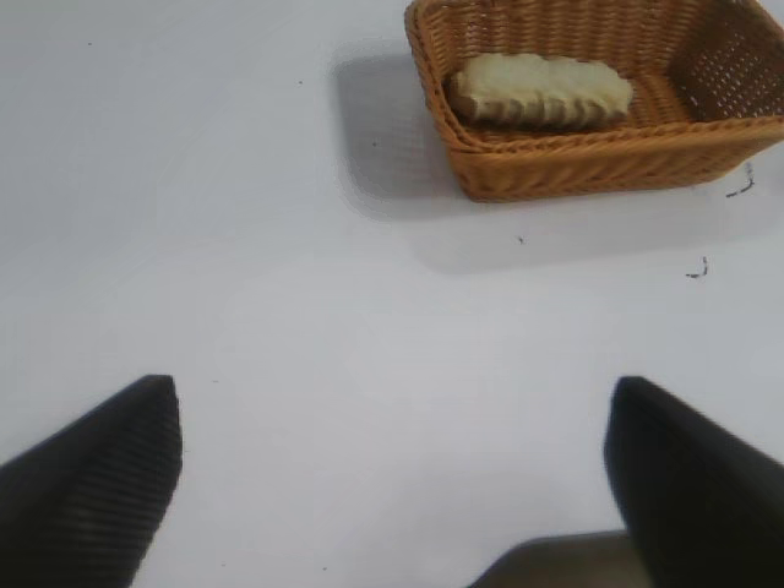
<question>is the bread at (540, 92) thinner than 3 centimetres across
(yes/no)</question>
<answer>no</answer>
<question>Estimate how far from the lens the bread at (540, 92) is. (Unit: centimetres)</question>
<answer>44.3 centimetres</answer>
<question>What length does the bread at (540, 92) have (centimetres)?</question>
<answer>13.1 centimetres</answer>
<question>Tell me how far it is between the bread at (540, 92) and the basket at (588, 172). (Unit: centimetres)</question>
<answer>7.4 centimetres</answer>
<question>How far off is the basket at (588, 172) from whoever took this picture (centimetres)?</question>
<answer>40.8 centimetres</answer>
